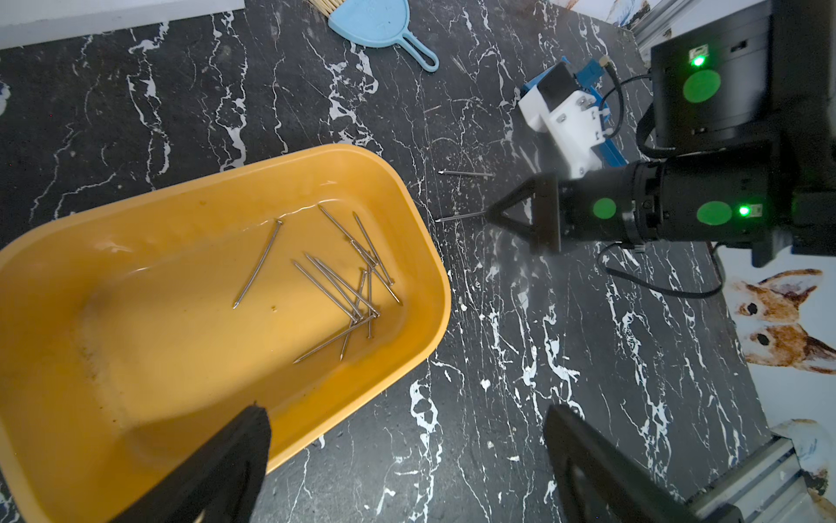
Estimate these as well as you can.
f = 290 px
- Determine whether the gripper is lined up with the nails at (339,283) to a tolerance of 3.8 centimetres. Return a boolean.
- false
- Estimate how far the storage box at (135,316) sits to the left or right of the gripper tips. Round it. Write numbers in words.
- left: nineteen centimetres
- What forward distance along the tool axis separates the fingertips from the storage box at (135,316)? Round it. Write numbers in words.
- ten centimetres
